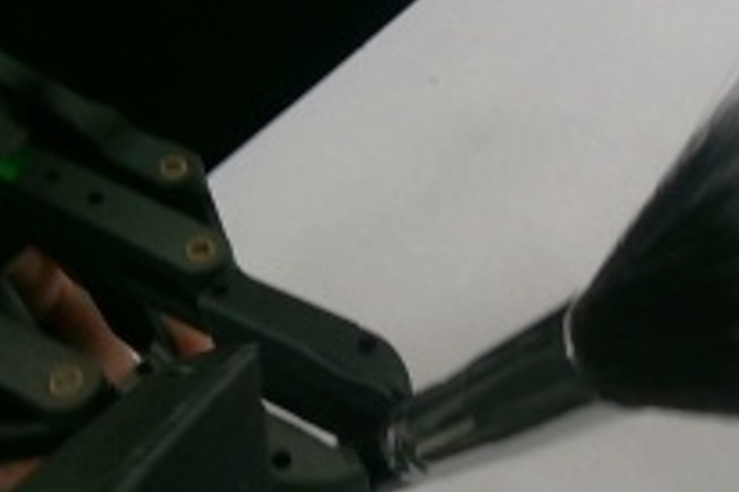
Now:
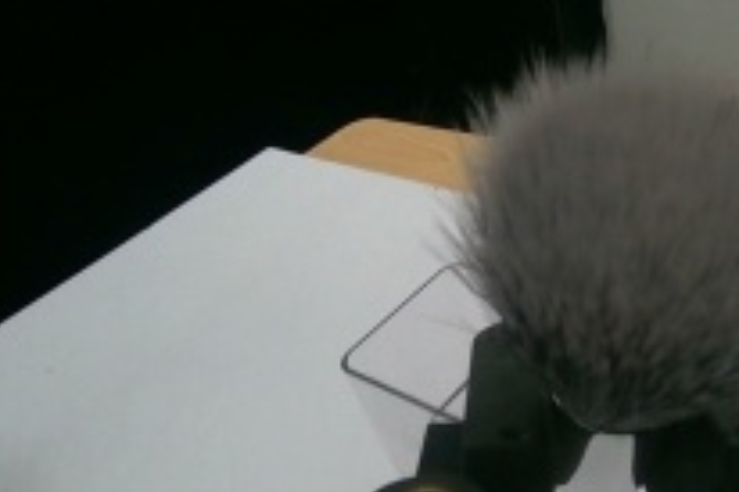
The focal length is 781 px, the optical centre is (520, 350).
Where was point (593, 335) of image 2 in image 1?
moved
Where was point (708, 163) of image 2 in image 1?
moved
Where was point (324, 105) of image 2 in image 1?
out of view
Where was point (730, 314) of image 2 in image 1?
moved
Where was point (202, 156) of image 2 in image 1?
out of view
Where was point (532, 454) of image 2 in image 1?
on the gripper
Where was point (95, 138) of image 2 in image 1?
out of view
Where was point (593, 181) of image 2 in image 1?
moved
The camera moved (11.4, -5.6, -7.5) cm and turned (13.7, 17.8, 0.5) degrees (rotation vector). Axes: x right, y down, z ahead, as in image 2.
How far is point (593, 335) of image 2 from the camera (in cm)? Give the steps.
Match in image 1: it moved, so can't triangulate
Depth ≈ 7.6 cm
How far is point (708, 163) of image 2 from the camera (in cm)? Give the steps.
Match in image 1: it moved, so can't triangulate
Depth ≈ 7.5 cm
